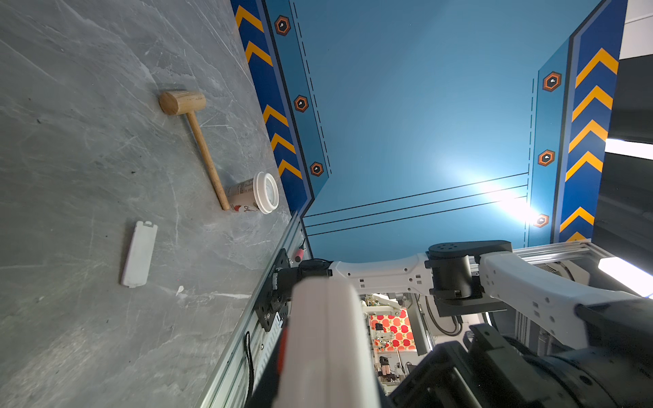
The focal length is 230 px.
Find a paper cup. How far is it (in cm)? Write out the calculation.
Location: (252, 194)
Endpoints: (231, 209), (277, 186)
Apparent span = √((277 - 231)² + (209 - 186)²) = 51 px
True span ≈ 9.0 cm
Distance from the camera = focal length · true span / apparent span = 230 · 9.0 / 51 = 40.6 cm
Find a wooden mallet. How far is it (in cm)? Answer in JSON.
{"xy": [178, 102], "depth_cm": 30.0}
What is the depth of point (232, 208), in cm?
41.5
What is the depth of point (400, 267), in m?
0.433
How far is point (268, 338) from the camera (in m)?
0.478
